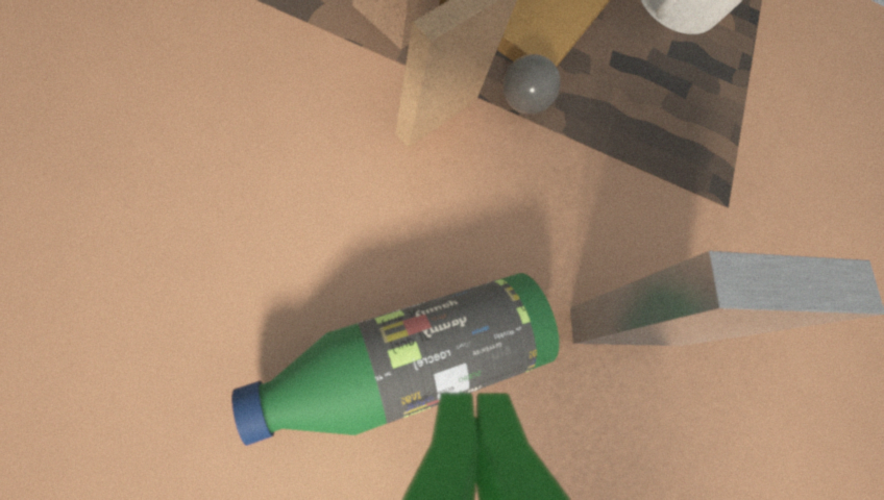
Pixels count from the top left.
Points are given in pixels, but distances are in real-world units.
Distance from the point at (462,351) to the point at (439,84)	16 centimeters
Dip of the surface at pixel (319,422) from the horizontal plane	52°
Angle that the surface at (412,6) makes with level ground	90°
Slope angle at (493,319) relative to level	10°
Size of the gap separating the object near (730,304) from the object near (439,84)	16 centimeters
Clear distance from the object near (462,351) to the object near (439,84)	12 centimeters
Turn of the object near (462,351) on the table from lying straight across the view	19°
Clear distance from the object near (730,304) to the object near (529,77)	15 centimeters
